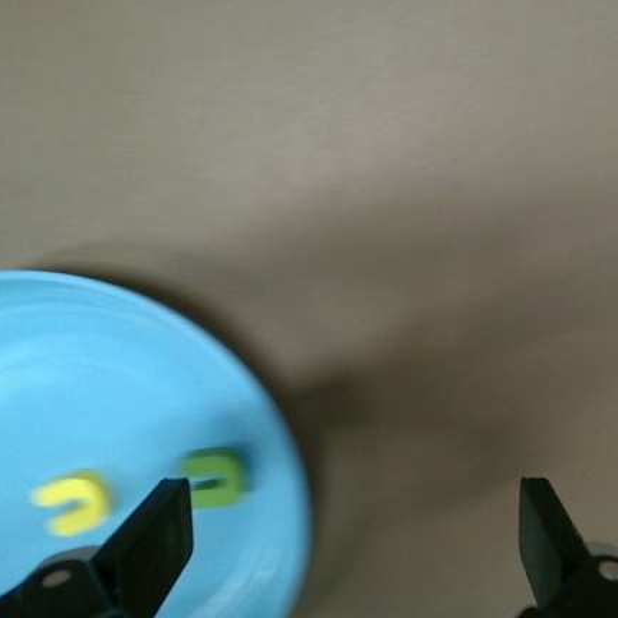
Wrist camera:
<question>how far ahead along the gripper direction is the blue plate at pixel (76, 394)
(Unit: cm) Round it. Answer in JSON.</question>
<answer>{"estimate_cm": 6}</answer>
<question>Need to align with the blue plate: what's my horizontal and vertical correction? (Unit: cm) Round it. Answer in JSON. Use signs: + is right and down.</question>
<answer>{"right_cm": -12, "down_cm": -1}</answer>
